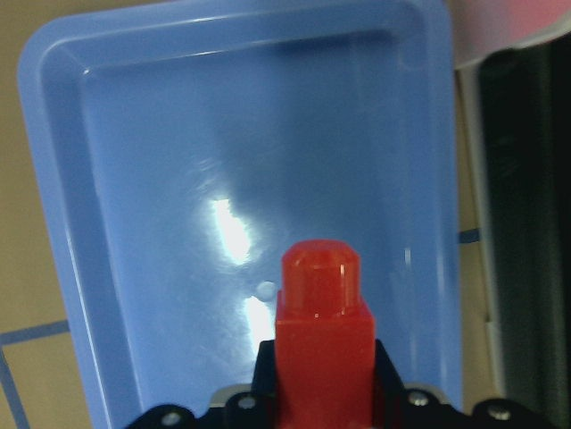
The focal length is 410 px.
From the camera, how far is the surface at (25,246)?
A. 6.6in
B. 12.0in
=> B.
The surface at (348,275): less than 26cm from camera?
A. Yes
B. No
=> A.
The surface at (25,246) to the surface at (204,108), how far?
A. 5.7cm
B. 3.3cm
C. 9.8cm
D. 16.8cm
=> D.
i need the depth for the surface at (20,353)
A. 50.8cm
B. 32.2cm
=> B.
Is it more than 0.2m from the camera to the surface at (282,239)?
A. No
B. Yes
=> B.
